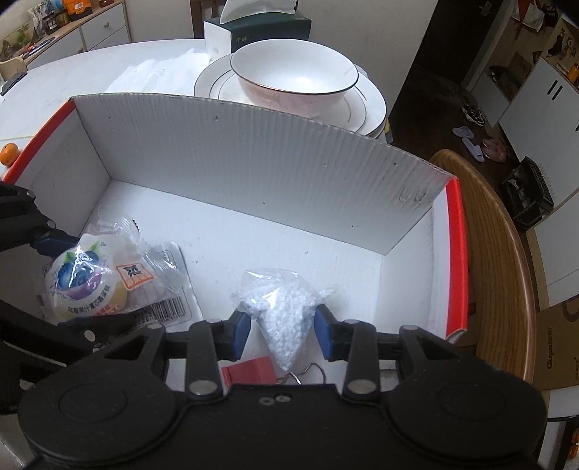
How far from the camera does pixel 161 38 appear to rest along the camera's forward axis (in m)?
0.87

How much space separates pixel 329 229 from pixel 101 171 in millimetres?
219

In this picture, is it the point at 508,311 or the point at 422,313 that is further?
the point at 508,311

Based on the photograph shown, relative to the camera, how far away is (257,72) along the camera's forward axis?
223 millimetres

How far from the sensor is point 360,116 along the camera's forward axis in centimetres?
24.6

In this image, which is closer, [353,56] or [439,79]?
[353,56]

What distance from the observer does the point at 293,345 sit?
0.431 ft

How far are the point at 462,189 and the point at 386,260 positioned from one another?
0.575 ft

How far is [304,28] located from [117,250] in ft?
1.34

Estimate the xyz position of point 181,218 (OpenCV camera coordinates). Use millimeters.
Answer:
(-87, -25, 219)

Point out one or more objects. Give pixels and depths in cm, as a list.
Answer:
- bowl (293, 75): 23.2 cm
- wooden chair (499, 246): 23.1 cm
- clip (250, 370): 15.4 cm
- packet (108, 282): 12.6 cm

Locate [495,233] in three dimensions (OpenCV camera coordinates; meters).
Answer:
(0.240, -0.016, 0.237)

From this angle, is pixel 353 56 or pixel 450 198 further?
pixel 353 56

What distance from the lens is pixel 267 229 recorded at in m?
0.22

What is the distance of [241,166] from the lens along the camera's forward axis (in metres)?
0.17

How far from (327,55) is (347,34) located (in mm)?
904

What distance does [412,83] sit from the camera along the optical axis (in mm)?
1800

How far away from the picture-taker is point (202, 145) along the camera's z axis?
16.6 cm
